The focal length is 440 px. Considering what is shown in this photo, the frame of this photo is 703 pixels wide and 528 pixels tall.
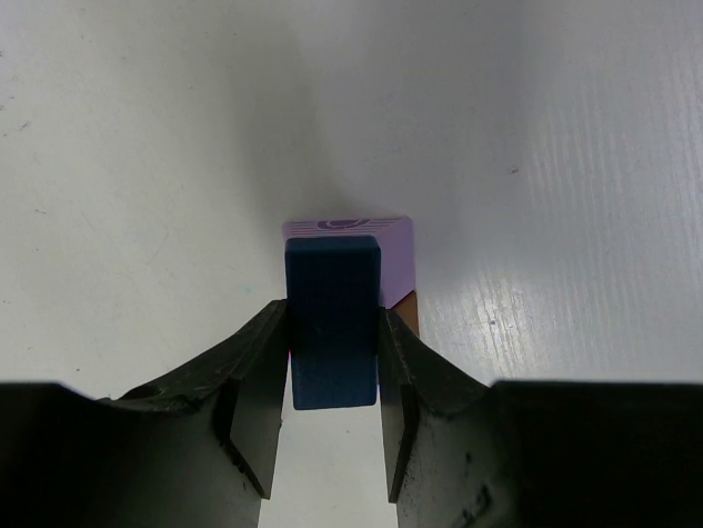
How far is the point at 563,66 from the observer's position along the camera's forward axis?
0.454 feet

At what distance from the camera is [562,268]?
0.161 metres

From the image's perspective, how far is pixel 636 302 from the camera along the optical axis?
16.0cm

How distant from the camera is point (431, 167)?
0.519ft

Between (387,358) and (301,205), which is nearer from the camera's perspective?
(387,358)

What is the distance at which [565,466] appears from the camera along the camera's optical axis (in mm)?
31

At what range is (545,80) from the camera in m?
0.141

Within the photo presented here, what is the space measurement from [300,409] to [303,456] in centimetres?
8.4

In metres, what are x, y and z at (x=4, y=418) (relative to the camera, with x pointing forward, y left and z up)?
(0.032, 0.026, -0.012)

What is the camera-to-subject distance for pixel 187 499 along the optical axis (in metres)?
0.064

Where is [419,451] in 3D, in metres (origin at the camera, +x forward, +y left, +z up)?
(0.068, -0.011, -0.030)

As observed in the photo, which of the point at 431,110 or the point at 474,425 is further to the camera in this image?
the point at 431,110

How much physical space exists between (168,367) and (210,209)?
0.298 ft

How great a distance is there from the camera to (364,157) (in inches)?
6.38

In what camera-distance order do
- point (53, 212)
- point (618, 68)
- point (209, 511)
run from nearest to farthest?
point (209, 511), point (618, 68), point (53, 212)

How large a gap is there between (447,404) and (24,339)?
257mm

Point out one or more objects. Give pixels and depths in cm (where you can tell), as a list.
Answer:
- dark blue block (332, 298): 13.8 cm
- brown-orange block (407, 308)
- lavender block (347, 228)

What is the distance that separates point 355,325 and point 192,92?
0.357ft
